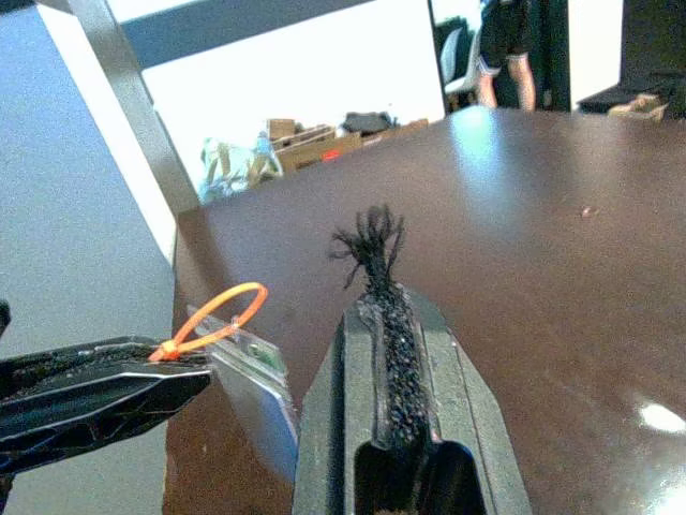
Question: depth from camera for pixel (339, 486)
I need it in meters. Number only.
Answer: 0.063

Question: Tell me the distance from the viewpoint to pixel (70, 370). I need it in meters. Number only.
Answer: 0.138

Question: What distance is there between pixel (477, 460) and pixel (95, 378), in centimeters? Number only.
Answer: 11.7

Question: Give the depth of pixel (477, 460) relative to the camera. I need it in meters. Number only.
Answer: 0.066

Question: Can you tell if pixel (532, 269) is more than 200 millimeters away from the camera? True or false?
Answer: True

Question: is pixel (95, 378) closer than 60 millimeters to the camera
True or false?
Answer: False

